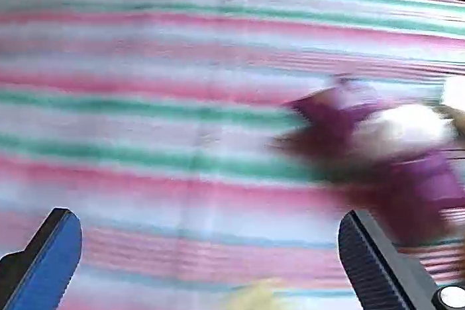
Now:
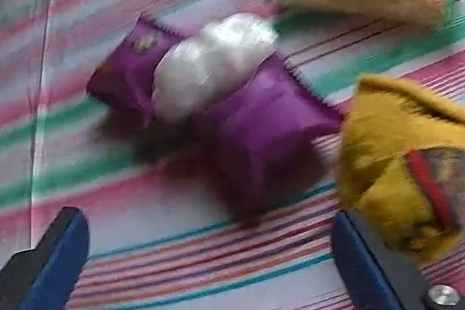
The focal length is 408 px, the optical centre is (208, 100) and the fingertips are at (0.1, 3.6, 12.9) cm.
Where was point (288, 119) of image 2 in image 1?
[448, 189]
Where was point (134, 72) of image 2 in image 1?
[344, 112]
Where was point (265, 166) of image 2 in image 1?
[429, 214]
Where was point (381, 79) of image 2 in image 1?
out of view
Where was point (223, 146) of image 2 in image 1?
[403, 191]
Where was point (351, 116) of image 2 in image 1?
out of view
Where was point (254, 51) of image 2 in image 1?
[435, 137]
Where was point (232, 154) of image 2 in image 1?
[409, 199]
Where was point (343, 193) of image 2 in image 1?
out of view
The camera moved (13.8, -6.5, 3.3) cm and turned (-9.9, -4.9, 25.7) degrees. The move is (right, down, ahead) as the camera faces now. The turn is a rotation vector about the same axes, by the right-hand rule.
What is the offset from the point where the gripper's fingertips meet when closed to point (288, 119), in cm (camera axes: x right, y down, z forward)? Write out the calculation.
Same point in image 1: (448, 189)
Lens distortion: too large to triangulate
Estimated depth ≈ 17.6 cm
Right of the camera = (x - centre x) · depth / focal length = (288 - 208) · 17.6 / 408 = 3.5 cm
Down from the camera = (y - centre y) · depth / focal length = (119 - 100) · 17.6 / 408 = 0.8 cm
Offset = (right, down, depth) - fingertips = (3.5, 0.8, 17.6) - (0.1, 3.6, 12.9) = (3.4, -2.8, 4.7) cm
If I closed now, would that point be between the fingertips? no
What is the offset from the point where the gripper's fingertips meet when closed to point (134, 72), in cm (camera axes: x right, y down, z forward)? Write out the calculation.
Same point in image 1: (344, 112)
Lens distortion: small
Without the rotation = (344, 112) rotated by (9.9, 4.9, -25.7) degrees = (362, -29)
Parallax in x = 362 - 134 = 228 px
Pixels from centre = 362 - 208 = 154 px
Depth = (focal length · move right - pixels from centre · move ahead) / parallax = (408 · 13.8 - 154 · 3.3) / 228 = (5630.4 - 508.2) / 228 = 5122.2 / 228 = 22.5 cm
Right of the camera = (x - centre x) · depth / focal length = (134 - 208) · 22.5 / 408 = -4.1 cm
Down from the camera = (y - centre y) · depth / focal length = (72 - 100) · 22.5 / 408 = -1.5 cm
Offset = (right, down, depth) - fingertips = (-4.1, -1.5, 22.5) - (0.1, 3.6, 12.9) = (-4.2, -5.1, 9.6) cm
If I closed now, would that point be between the fingertips? no
